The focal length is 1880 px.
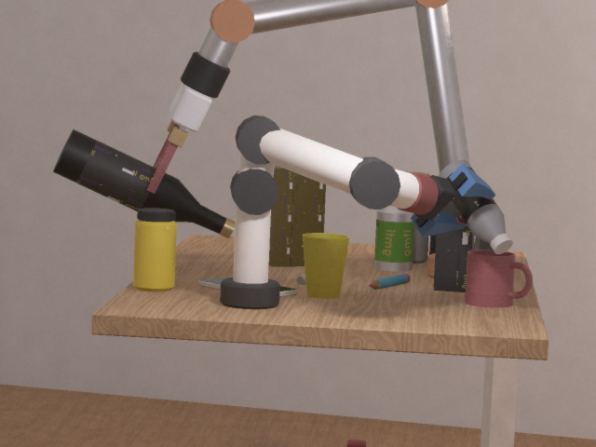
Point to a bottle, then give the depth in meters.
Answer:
(132,182), 2.985 meters

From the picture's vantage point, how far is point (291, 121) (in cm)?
625.4

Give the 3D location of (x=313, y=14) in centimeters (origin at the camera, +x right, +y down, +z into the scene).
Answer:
(2.4, -33.2, 298.1)

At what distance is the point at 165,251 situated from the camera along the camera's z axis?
2797mm

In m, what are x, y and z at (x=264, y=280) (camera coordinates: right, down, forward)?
(-0.048, 0.082, 2.703)

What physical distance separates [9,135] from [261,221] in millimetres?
3938

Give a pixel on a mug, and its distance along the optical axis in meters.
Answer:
[494, 278], 2.786 meters

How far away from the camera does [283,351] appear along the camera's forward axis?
6.340 meters

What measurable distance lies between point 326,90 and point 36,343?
1.362 m

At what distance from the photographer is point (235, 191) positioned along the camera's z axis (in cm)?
266.4

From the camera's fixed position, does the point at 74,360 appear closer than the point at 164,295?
No

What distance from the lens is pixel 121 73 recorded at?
6.377 metres

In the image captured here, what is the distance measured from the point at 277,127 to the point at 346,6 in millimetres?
406

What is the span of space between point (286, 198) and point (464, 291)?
1.213 ft

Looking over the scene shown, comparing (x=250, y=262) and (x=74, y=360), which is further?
(x=74, y=360)

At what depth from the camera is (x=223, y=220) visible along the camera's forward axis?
3038mm

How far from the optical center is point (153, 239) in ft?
9.154

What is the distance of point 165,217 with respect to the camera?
279.3 centimetres

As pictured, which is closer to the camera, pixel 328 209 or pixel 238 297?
pixel 238 297
